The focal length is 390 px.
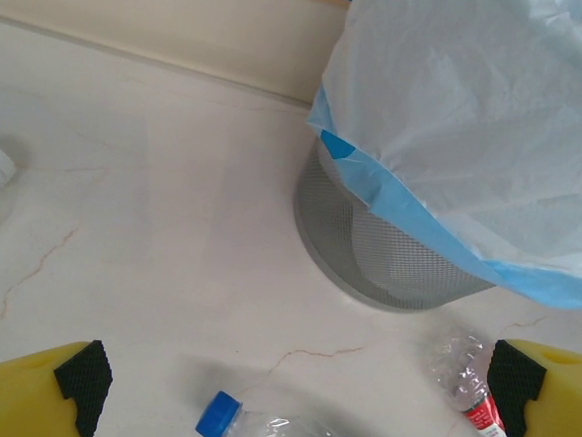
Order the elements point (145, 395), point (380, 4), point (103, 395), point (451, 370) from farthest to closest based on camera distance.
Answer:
point (451, 370), point (145, 395), point (380, 4), point (103, 395)

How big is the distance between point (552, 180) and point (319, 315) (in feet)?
0.739

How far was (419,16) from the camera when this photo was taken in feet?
0.614

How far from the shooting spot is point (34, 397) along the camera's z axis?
0.228 ft

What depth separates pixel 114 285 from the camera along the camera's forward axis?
0.316 meters

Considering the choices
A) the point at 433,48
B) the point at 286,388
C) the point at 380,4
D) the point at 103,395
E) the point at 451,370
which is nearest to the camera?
the point at 103,395

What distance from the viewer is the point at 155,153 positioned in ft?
1.271

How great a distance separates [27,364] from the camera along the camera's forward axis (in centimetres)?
7.8

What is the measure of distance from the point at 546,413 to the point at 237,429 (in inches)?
10.25

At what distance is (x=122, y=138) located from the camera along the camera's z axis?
38.5cm

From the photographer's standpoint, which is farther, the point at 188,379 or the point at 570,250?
the point at 188,379

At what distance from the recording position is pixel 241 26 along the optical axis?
1.386 feet

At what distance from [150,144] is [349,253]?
22.5 cm

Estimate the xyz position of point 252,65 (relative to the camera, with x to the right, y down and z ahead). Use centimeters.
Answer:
(-4.7, -18.4, 46.7)

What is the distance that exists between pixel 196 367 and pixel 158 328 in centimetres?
4.3

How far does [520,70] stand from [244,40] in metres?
0.343

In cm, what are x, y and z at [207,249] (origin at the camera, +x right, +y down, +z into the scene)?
(-7.6, 2.8, 35.4)

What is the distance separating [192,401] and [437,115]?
26.0 cm

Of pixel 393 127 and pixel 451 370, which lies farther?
pixel 451 370

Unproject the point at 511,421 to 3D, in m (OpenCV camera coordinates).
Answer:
(0.049, 0.045, 0.086)

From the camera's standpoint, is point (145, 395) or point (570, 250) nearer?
point (570, 250)

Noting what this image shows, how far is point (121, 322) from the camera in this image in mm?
304

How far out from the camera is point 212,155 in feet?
1.333
